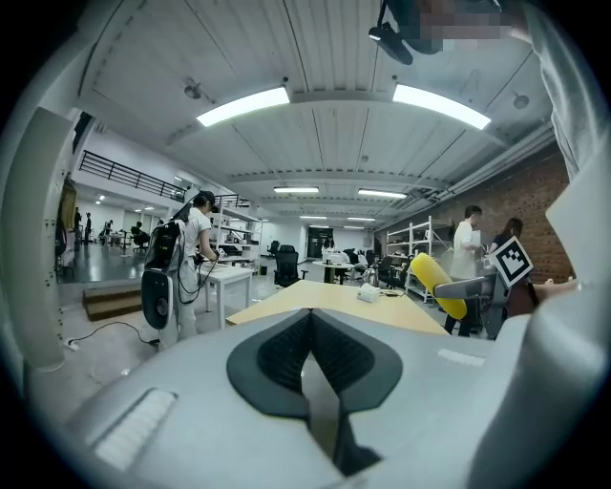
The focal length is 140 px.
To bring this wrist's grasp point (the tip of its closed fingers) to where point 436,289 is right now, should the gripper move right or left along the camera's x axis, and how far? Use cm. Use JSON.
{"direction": "right", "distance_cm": 23.5}

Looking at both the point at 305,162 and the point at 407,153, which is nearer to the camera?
the point at 407,153

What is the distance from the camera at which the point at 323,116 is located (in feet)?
5.29

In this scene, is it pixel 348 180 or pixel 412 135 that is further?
pixel 348 180

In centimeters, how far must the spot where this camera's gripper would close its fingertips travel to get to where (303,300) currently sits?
87.1

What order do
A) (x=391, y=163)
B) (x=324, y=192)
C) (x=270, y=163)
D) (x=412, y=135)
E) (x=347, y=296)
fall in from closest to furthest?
(x=347, y=296) → (x=412, y=135) → (x=391, y=163) → (x=270, y=163) → (x=324, y=192)

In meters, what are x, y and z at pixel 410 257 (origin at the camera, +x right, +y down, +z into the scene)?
(2.622, 0.470, 3.174)

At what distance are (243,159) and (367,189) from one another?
9.412 feet

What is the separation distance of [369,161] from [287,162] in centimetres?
170.8

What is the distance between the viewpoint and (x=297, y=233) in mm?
5417

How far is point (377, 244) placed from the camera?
5210 millimetres

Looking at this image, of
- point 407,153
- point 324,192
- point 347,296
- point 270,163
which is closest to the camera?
point 347,296

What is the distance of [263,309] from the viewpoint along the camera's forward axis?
70.2cm

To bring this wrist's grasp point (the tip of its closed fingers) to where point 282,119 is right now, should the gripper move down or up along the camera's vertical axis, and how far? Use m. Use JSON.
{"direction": "up", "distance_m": 1.772}

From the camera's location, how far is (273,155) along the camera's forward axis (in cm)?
262.0

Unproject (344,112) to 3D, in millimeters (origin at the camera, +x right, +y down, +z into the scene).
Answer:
(489, -1664, 1485)

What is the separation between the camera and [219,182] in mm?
3325

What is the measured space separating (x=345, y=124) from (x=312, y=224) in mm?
4124

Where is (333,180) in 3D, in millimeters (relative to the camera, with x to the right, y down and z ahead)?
(616, -1354, 3123)

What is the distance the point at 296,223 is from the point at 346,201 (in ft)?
6.57

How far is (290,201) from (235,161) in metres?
2.41

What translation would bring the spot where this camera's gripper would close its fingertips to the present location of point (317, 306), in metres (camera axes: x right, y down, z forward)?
(0.057, 0.357, 0.715)

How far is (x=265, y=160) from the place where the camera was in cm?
282.9

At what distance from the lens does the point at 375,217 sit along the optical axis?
5004mm

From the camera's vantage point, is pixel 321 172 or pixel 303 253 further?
pixel 303 253

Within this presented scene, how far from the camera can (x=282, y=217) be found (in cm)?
559.1

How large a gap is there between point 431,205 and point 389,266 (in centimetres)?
223.6
